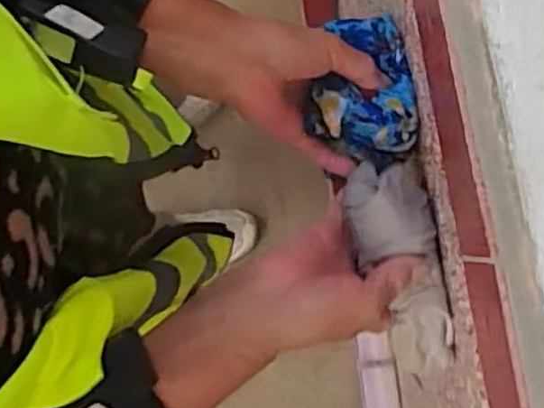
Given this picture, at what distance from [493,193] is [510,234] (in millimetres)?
19

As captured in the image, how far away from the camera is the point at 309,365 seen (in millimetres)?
1284

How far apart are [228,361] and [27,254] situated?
0.139 meters

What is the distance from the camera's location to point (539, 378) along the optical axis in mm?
309

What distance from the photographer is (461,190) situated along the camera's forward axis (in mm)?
420

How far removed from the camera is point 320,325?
1.394ft

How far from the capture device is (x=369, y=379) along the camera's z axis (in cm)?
126.8

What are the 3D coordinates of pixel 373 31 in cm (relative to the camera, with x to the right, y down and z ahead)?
(7.5, -12.8, 49.8)

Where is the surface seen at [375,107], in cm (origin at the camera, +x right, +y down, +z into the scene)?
(7.0, -6.5, 45.7)

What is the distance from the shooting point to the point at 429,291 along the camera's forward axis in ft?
1.554

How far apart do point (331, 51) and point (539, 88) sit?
21.3cm

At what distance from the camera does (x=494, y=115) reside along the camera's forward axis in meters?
0.311

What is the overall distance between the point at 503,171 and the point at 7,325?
22.6cm

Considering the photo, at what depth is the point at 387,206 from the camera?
0.453m

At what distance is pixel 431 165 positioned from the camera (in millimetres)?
456

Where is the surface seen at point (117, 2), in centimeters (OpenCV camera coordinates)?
(-8.9, -11.9, 41.0)
